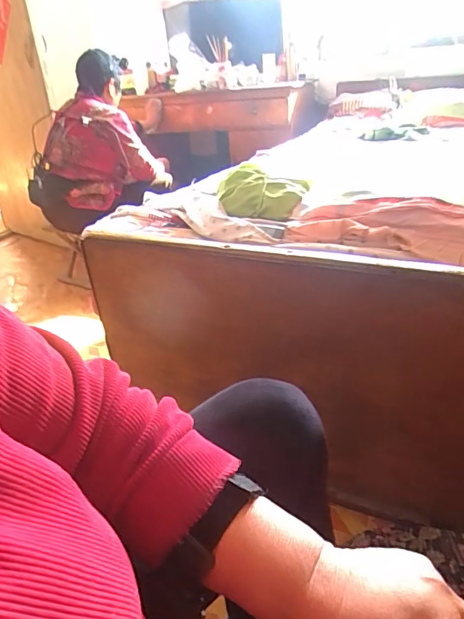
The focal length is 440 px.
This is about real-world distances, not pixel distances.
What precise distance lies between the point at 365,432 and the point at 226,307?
1.189ft

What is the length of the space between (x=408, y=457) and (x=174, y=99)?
2444 millimetres

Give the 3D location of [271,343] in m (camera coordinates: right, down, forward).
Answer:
(0.076, 0.066, 0.843)

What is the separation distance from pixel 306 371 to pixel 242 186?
40.2 cm

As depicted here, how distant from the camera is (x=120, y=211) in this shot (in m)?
1.004

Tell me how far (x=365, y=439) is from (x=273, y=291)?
35.1cm

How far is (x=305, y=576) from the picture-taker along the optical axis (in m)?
0.277

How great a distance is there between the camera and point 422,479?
0.841 metres

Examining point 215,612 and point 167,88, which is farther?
point 167,88

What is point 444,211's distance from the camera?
718mm

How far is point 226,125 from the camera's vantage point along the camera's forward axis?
2.557 metres

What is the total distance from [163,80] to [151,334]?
217.3cm

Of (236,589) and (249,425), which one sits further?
(249,425)

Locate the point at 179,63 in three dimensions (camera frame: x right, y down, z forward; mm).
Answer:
(-284, -1330, 2388)

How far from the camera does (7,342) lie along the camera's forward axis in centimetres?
25.7

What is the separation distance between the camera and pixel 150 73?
102.47 inches

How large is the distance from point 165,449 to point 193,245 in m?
0.521

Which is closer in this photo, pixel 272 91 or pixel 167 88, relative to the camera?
pixel 272 91

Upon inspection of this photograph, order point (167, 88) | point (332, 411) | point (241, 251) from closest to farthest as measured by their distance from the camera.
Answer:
point (241, 251), point (332, 411), point (167, 88)

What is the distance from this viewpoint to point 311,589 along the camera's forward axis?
273 millimetres

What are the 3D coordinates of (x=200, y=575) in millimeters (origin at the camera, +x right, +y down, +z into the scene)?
(-21, 180, 298)

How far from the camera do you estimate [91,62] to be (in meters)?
1.740

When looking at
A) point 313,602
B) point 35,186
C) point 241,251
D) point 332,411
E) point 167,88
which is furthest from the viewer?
point 167,88
